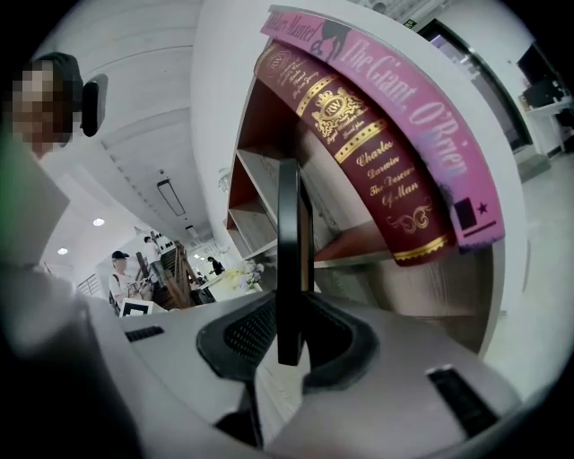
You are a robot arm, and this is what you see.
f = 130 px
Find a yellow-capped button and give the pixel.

I'd need a view that shows the yellow-capped button, and this one doesn't.

Check whether the camera can see a dark red book. (Y/N)

Y

